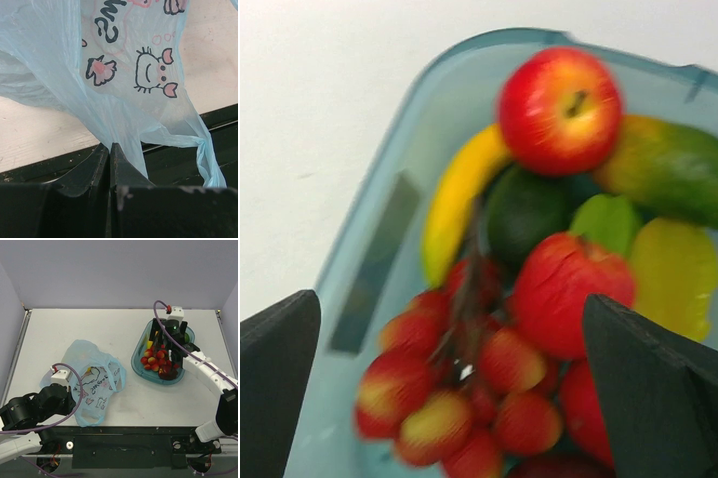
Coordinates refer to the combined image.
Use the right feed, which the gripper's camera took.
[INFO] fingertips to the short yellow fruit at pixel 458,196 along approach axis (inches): 6
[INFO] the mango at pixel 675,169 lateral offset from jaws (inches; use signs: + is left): -5
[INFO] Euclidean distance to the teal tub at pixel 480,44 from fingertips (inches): 9
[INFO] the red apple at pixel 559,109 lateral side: right
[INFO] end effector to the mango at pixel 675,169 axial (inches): 5
